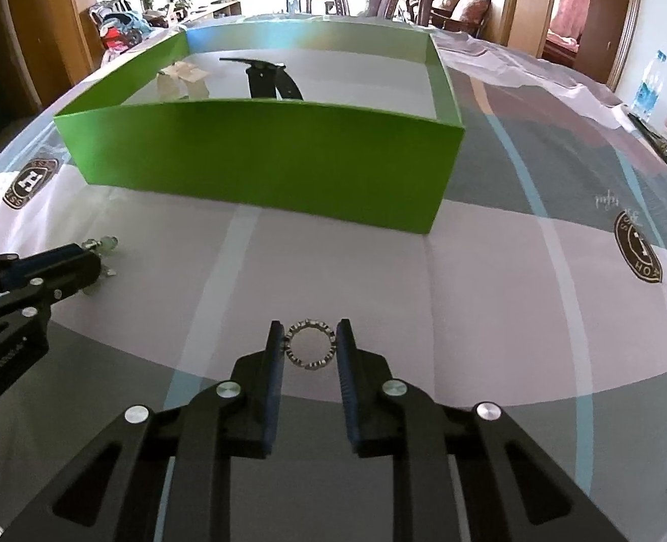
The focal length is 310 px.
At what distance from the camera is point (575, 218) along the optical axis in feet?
0.640

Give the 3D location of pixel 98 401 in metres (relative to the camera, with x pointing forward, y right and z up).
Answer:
(0.112, -0.115, -0.068)

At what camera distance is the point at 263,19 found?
0.520m

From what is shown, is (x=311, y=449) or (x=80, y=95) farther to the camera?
(x=80, y=95)

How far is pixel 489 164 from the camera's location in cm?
22.4

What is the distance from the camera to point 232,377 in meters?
0.085

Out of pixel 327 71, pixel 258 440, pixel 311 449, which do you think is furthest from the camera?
pixel 327 71

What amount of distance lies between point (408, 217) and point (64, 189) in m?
0.280

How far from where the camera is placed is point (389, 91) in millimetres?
274

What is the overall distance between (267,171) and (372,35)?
0.207 meters

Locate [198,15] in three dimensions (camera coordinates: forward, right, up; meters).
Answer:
(2.540, -1.579, 3.070)

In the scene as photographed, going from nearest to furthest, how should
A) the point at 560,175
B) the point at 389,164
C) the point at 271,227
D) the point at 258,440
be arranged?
the point at 258,440
the point at 389,164
the point at 271,227
the point at 560,175

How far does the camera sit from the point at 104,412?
0.110 m

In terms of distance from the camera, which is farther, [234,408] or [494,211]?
[494,211]

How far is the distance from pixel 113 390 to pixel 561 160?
0.397m

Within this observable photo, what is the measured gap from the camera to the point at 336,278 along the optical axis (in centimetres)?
16.0

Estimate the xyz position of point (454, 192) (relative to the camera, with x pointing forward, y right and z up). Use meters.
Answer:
(0.201, 0.085, 0.053)

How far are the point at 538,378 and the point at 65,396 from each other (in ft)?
0.817

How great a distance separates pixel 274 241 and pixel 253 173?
0.040 meters

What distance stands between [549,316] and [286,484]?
0.162m

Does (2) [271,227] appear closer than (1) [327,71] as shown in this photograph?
Yes

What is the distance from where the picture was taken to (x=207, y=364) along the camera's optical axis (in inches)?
5.15

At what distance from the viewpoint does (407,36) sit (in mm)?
232
